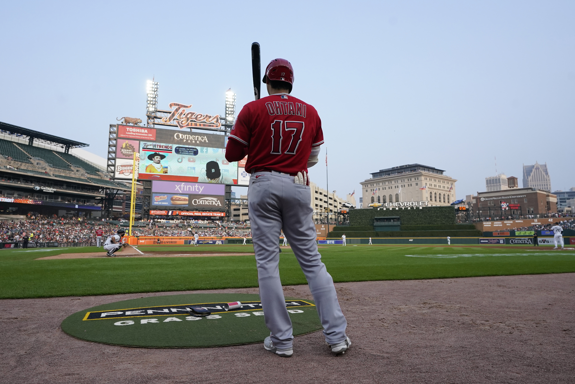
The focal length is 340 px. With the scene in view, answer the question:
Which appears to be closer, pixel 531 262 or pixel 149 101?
pixel 531 262

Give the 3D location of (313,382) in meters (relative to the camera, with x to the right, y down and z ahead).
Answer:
(0.15, 1.06, 1.87)

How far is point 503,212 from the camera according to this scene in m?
79.9

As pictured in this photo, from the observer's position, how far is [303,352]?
96.2 inches

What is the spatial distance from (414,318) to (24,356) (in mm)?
3378

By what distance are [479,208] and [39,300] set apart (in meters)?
80.7

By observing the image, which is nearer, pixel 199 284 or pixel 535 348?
pixel 535 348

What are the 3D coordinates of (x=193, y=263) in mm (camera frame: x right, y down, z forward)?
(-3387, 2558, 12102)

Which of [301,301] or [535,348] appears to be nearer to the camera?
[535,348]

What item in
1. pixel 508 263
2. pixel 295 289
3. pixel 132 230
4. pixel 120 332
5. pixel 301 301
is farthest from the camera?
pixel 132 230

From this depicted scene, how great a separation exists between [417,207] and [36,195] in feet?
189

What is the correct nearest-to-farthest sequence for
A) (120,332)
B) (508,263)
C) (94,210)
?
(120,332) < (508,263) < (94,210)

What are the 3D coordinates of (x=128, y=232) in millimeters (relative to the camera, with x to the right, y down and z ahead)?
(-20408, 5234, 43156)

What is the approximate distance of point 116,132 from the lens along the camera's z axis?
156ft

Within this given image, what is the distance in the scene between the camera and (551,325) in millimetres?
3170

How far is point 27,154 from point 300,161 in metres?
61.5

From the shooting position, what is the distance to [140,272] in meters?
8.55

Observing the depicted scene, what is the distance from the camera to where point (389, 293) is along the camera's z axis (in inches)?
209

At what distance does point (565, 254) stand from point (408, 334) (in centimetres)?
1777

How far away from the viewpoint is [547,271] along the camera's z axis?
840cm

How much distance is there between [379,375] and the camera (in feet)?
6.42

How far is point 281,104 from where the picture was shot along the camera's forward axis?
2.81 m

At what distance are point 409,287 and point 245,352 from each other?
4368 mm
